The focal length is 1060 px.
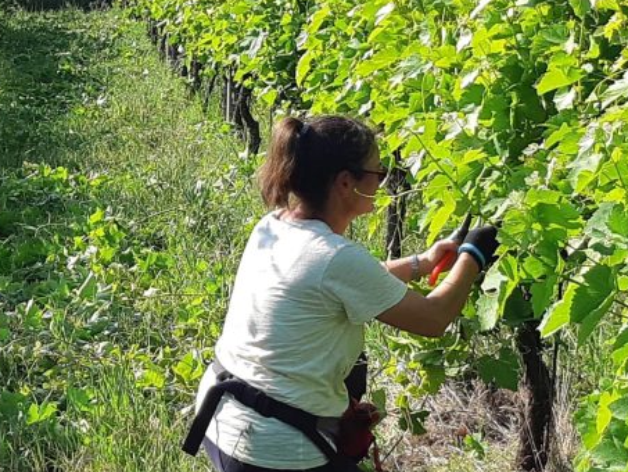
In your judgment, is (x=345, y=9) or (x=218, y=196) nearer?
(x=345, y=9)

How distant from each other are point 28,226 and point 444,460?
9.96 ft

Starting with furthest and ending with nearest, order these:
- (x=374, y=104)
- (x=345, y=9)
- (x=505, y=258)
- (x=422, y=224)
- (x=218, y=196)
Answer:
(x=218, y=196), (x=345, y=9), (x=374, y=104), (x=422, y=224), (x=505, y=258)

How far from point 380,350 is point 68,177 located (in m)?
3.51

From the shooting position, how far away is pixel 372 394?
2.97 meters

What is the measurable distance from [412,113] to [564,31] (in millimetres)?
544

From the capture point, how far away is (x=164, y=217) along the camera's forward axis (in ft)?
18.4

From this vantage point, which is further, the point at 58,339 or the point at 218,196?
the point at 218,196

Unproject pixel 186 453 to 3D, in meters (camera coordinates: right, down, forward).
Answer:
(-0.35, 0.59, 2.89)

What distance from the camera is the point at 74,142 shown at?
313 inches

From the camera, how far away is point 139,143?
777cm

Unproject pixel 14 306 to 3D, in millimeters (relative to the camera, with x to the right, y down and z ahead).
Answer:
(-1335, 313, 4651)

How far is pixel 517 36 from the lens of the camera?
2458 mm

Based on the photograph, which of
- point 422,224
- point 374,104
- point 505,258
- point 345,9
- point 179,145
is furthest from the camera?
point 179,145

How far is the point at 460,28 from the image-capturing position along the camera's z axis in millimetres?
2594

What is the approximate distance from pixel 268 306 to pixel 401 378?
53cm

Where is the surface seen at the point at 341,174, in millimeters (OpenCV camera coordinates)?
(69, -156, 2701)

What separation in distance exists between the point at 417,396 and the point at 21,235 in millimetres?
3293

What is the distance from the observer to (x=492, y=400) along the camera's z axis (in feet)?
11.6

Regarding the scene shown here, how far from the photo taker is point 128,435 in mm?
3246

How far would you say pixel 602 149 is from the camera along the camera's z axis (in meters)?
1.78

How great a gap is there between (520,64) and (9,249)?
11.3 feet

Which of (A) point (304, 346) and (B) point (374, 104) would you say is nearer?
(A) point (304, 346)
